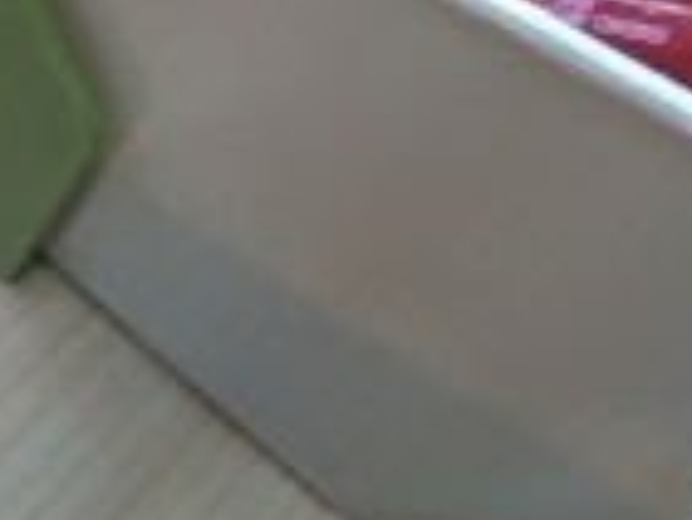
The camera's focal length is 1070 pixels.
Q: How far off is the cream side wall @ (399, 213) from whoever took this picture?
A: About 9.9 centimetres.
Q: Estimate the distance from the camera to the spot at pixel (660, 154).
A: About 7.7 centimetres.
Q: depth of the spot at pixel (242, 380)
A: About 16.5 centimetres.
